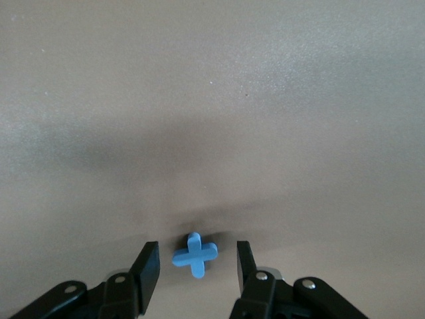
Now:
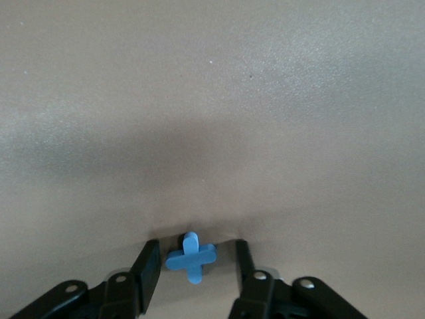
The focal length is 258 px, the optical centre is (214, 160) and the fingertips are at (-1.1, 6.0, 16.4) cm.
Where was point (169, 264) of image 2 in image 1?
[174, 261]
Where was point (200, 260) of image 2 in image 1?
[203, 257]
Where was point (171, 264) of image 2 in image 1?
[176, 261]
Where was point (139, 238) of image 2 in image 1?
[141, 230]
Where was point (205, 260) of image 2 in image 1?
[207, 257]
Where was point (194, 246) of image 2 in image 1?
[197, 245]
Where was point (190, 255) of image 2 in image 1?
[194, 253]
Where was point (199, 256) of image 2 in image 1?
[202, 253]
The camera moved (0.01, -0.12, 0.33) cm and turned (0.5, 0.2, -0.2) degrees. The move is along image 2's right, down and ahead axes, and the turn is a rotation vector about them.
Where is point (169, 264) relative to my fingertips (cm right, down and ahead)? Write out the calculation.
Same point in image 1: (174, 261)
Lens distortion: small
Without the rotation = (174, 261) rotated by (-0.5, -0.2, 0.2) degrees = (173, 264)
Disparity in x = 173 − 169 = 4 px, too small to triangulate
Estimated depth ≈ 14.9 cm
Right of the camera = (x − centre x) × depth / focal length = (169 − 214) × 14.9 / 258 = -2.6 cm
Down from the camera = (y − centre y) × depth / focal length = (264 − 160) × 14.9 / 258 = 6.0 cm
Offset = (right, down, depth) − fingertips = (-2.6, 6.0, 14.9) − (-1.1, 6.0, 16.4) = (-1.5, 0.0, -1.5) cm
Between the fingers? yes
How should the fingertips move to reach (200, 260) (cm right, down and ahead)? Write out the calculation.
Same point in image 1: (203, 257)
Lens distortion: small
Without the rotation = (203, 257) rotated by (-0.5, -0.2, 0.2) degrees = (202, 260)
Disparity in x = 202 − 200 = 2 px, too small to triangulate
Estimated depth ≈ 14.9 cm
Right of the camera = (x − centre x) × depth / focal length = (200 − 214) × 14.9 / 258 = -0.8 cm
Down from the camera = (y − centre y) × depth / focal length = (260 − 160) × 14.9 / 258 = 5.8 cm
Offset = (right, down, depth) − fingertips = (-0.8, 5.8, 14.9) − (-1.1, 6.0, 16.4) = (0.3, -0.2, -1.5) cm
Between the fingers? yes
